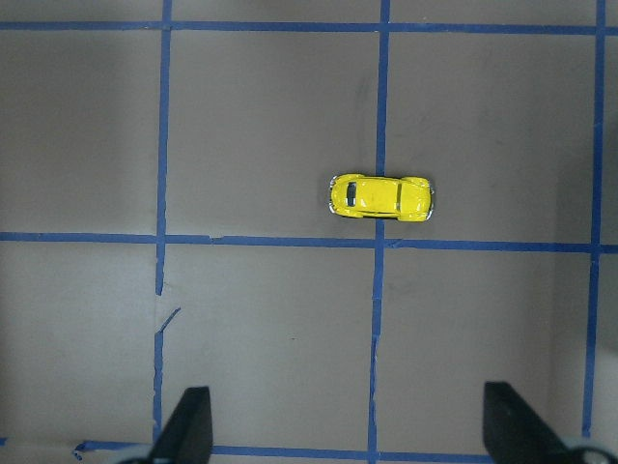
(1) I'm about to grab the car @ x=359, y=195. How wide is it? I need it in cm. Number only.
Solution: 4.3
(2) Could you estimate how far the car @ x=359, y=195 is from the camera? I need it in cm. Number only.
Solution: 48.2
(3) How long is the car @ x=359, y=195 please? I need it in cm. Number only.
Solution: 11.2
